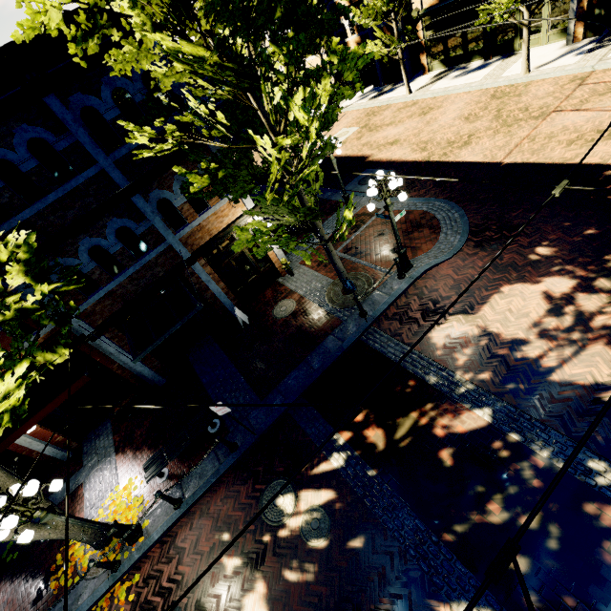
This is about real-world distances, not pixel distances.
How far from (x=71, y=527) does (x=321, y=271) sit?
10950 millimetres

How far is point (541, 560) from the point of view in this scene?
5.07 meters

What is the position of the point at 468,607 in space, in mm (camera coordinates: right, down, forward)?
(890, 1653, 1671)

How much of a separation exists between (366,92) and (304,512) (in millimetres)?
33633

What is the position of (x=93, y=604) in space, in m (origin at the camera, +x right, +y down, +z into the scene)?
(-5.27, 7.43, 7.58)

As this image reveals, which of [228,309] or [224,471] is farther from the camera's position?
[228,309]

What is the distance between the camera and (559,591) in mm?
4781

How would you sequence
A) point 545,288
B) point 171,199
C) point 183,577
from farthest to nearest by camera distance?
1. point 171,199
2. point 545,288
3. point 183,577

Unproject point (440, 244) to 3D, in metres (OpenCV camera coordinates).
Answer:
(4.88, -2.19, 11.03)

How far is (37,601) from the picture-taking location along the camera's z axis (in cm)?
827

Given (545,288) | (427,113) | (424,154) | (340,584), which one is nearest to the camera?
(340,584)

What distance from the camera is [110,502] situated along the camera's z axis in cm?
940

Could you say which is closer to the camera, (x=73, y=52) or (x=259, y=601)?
(x=73, y=52)

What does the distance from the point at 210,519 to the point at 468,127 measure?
20317 mm

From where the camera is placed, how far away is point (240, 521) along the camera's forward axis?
7543mm

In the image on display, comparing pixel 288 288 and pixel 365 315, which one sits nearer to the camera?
pixel 365 315

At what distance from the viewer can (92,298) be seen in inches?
387

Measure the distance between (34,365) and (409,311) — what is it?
9497 mm

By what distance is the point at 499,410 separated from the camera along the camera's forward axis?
6789 mm

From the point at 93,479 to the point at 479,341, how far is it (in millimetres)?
12998

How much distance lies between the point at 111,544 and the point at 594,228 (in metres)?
16.3

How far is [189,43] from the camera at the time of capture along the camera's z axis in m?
4.98

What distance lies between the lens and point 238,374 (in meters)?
10.8
